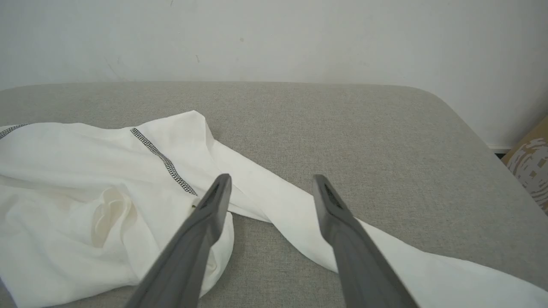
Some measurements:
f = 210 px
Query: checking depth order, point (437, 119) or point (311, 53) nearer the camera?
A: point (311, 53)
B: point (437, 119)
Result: B
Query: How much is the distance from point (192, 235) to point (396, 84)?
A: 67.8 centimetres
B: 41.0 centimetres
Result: A
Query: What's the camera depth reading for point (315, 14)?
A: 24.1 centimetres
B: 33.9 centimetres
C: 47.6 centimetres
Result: C
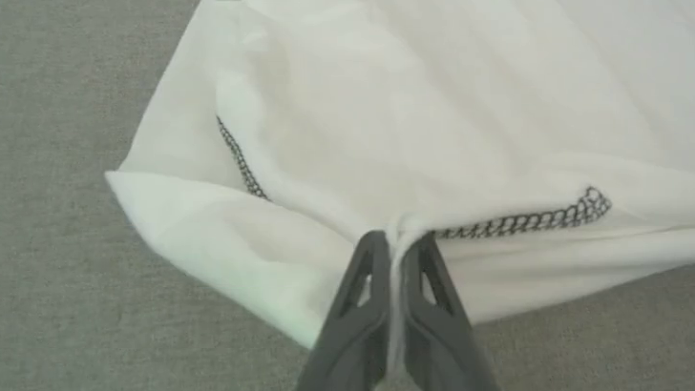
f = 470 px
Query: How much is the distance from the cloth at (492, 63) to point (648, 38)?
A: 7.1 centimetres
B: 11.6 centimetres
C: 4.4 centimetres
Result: B
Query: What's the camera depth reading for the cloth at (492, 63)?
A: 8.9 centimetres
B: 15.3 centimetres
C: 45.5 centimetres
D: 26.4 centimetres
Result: D
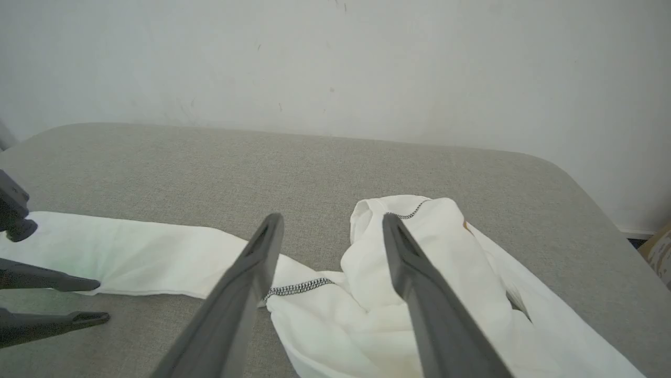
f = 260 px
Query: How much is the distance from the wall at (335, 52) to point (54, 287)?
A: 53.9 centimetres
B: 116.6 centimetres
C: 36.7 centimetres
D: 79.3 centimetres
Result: A
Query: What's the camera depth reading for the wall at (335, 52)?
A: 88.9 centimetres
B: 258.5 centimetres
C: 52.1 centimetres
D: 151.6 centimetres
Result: C
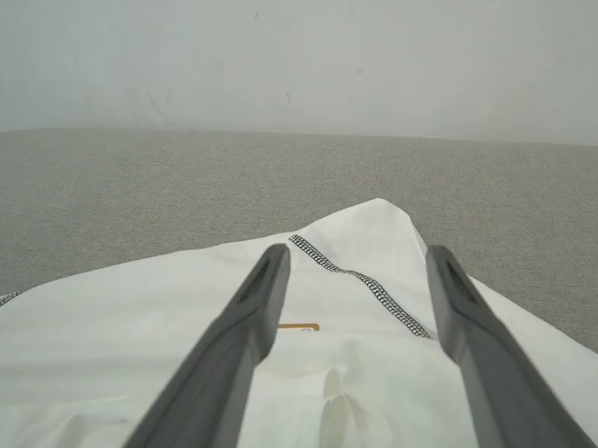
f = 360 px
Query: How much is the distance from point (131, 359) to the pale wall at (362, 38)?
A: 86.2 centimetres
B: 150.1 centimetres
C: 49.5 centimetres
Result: C
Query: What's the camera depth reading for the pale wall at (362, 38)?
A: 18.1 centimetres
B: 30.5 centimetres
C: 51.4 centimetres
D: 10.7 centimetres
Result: C
